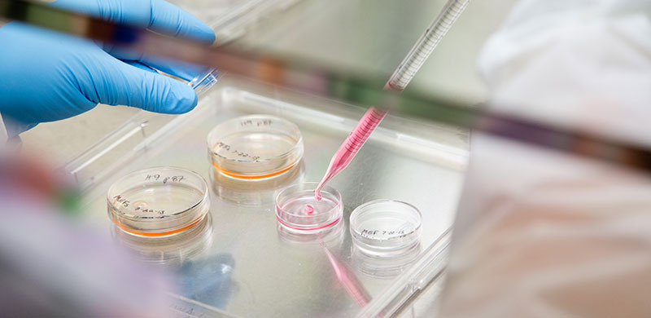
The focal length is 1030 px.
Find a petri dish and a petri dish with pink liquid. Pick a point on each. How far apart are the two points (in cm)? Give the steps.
Petri dish: at (158, 201), depth ≈ 58.8 cm
Petri dish with pink liquid: at (308, 208), depth ≈ 57.5 cm
Gap in the image plane ≈ 8.6 cm
Depth gap = 58.8 − 57.5 = 1.3 cm
Straight-line distance = √(gap in the image plane² + depth gap²) = √(8.6² + 1.3²) = 8.7 cm
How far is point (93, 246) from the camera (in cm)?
35.7
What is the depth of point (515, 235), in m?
0.389
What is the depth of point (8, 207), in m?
0.356
